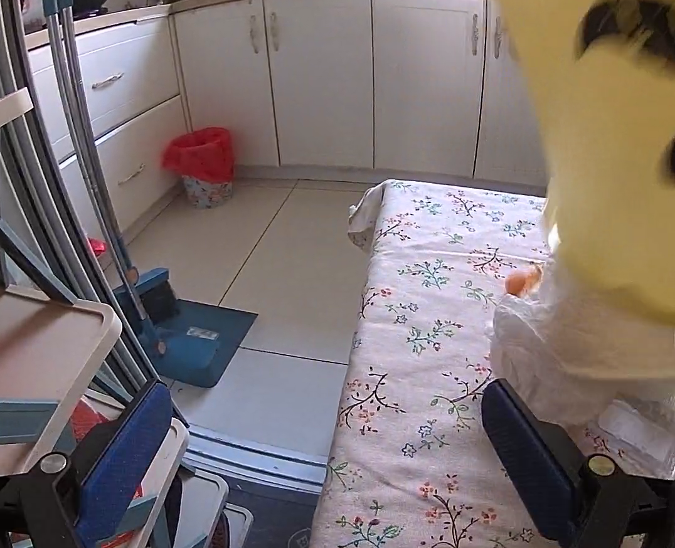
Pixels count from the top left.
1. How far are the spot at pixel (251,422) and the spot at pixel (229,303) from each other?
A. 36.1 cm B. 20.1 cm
A
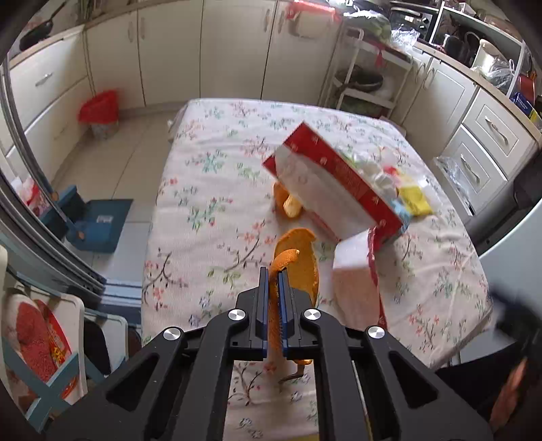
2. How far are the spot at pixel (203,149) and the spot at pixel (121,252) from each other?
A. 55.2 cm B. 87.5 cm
A
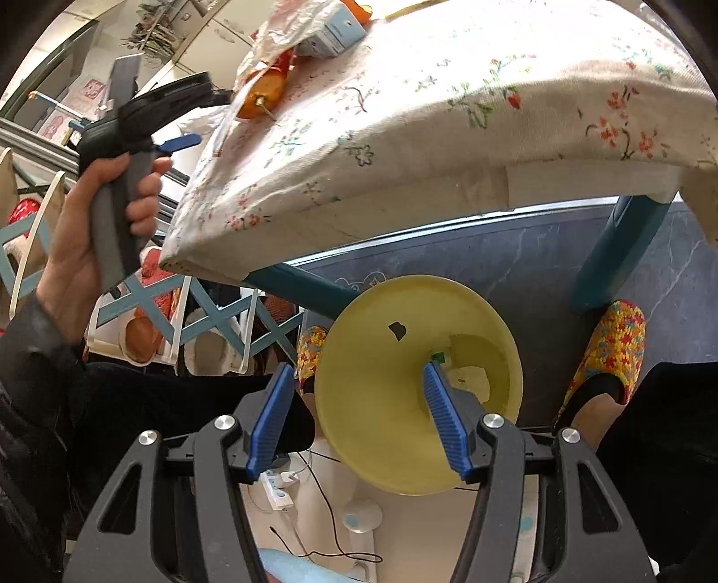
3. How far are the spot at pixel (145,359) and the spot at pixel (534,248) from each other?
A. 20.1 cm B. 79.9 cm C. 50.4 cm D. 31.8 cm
B
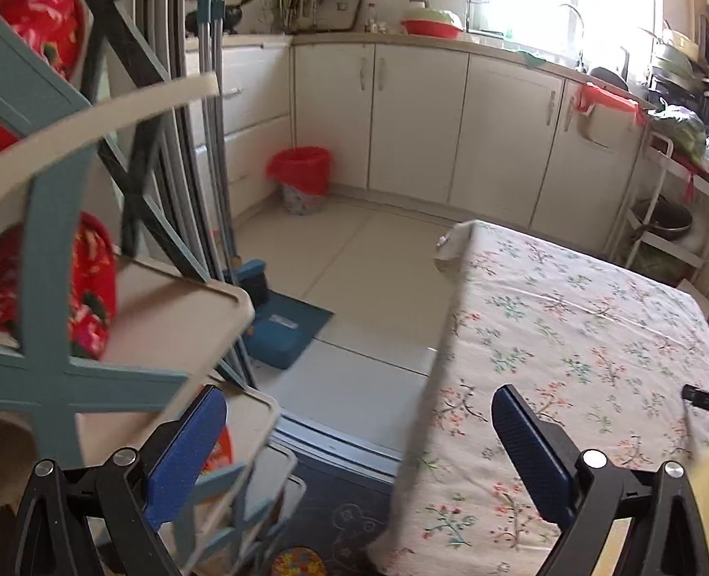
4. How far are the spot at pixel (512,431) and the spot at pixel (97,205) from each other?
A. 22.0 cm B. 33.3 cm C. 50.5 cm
B
